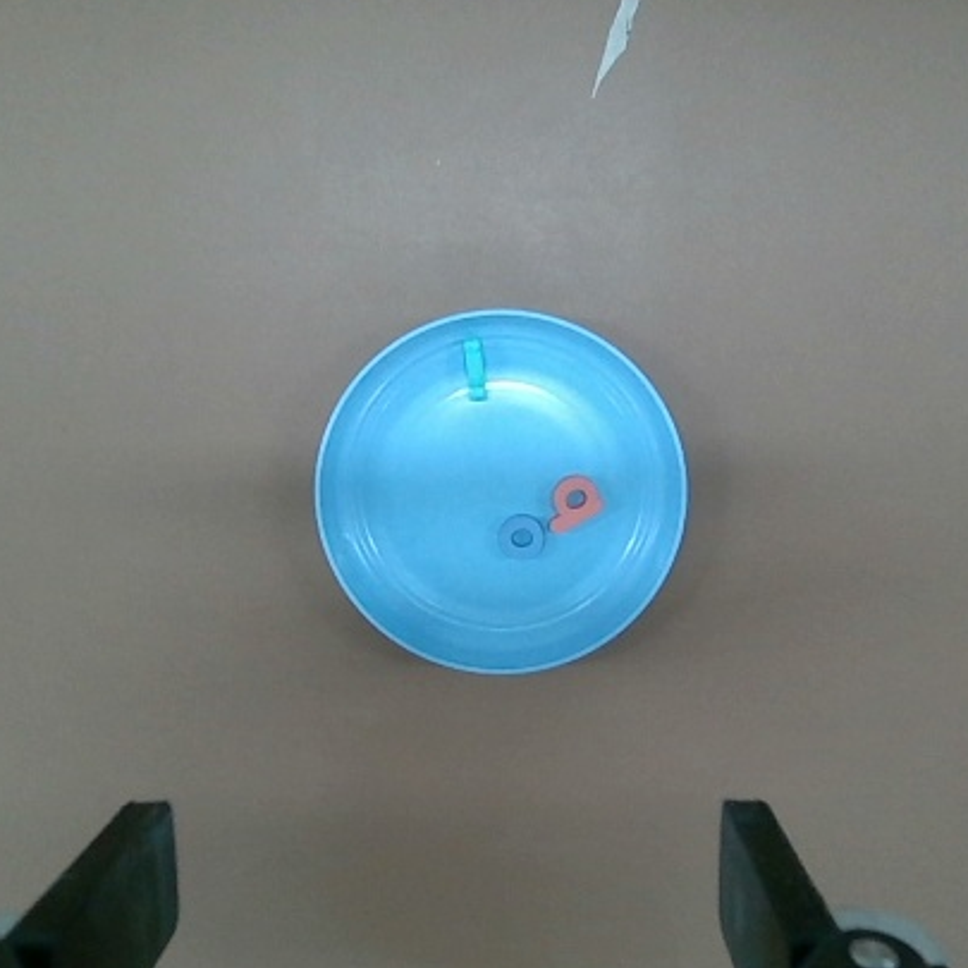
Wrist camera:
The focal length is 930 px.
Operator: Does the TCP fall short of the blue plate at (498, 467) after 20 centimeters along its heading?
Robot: yes
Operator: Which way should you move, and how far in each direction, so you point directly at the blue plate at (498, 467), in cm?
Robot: right by 0.4, up by 3.4
